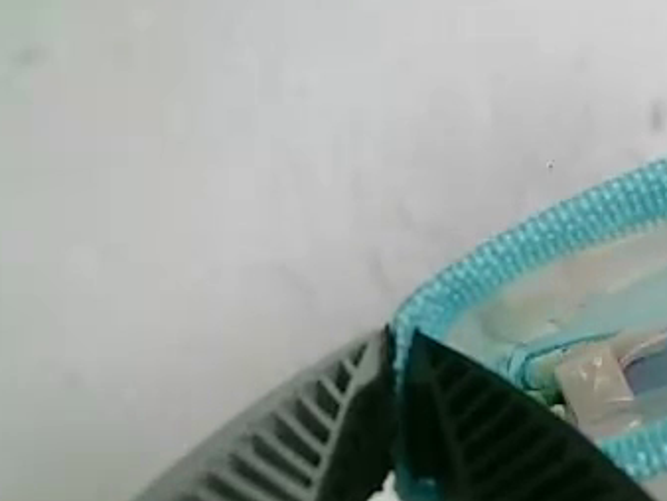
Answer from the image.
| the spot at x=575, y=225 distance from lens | 0.154m. |
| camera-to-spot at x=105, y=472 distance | 0.323m. |
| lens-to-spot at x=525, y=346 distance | 0.165m. |
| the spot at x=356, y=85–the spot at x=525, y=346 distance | 0.184m. |
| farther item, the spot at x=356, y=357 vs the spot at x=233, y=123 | The spot at x=233, y=123. |
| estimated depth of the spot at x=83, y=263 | 0.344m. |
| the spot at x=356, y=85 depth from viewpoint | 0.329m. |
